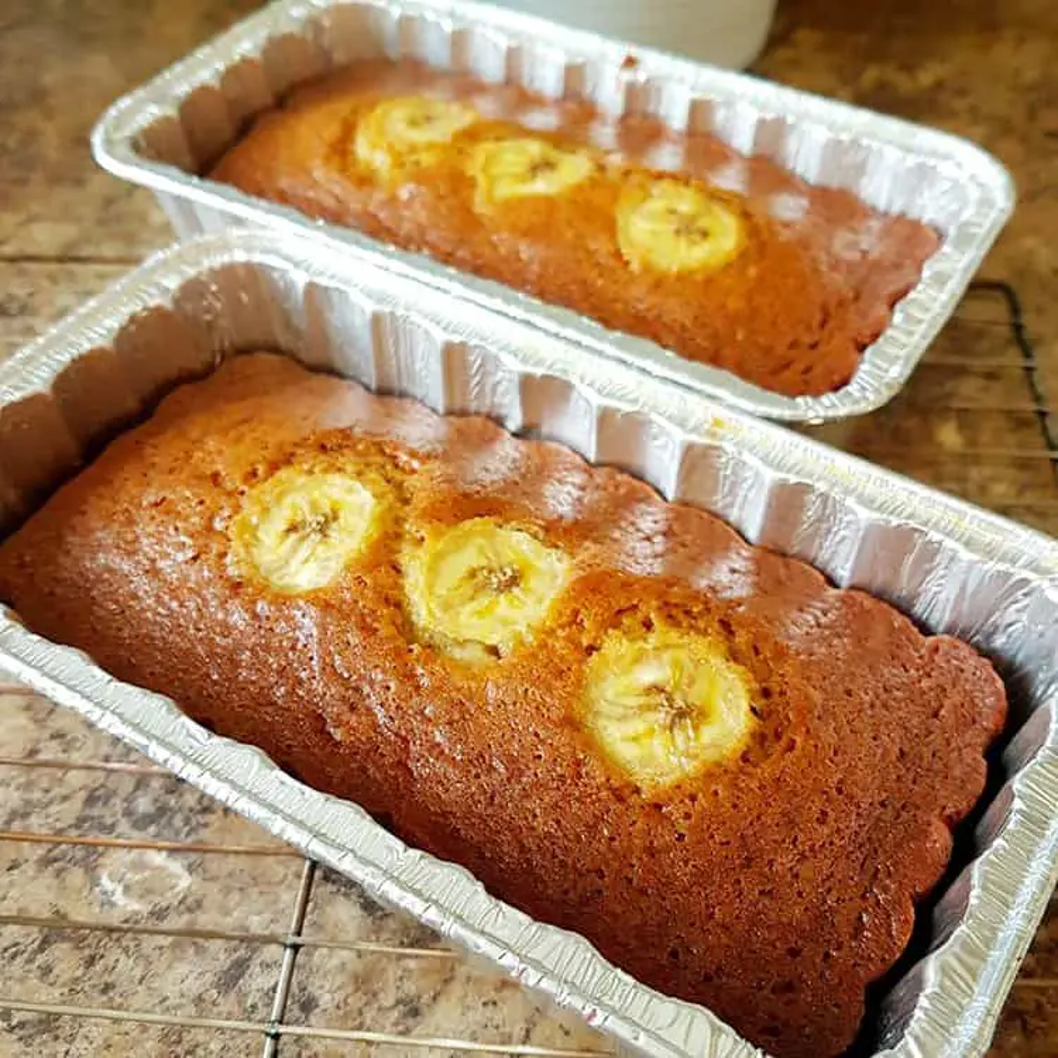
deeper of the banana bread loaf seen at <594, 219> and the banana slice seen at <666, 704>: The banana bread loaf
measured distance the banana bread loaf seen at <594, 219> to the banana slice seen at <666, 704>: 14.2 cm
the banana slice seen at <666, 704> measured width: 3.1 cm
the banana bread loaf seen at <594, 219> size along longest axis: 16.4 cm
